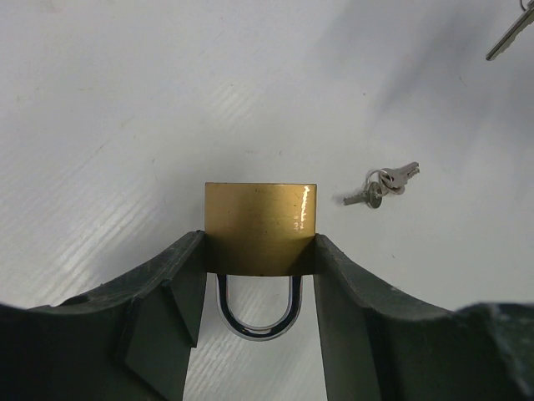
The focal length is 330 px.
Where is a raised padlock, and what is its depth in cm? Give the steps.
Pixel: (261, 226)
Edge pixels: (257, 340), (260, 184)
Size in pixels = √((260 − 257)² + (340 − 184)²) = 156 px
Real size ≈ 7.1 cm
Depth = focal length × real size ÷ size in pixels = 330 × 7.1 ÷ 156 = 15.0 cm
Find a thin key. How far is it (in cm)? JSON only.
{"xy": [507, 36], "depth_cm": 14.5}
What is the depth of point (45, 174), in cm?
16.5
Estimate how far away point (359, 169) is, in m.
0.241
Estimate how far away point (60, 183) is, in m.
0.167
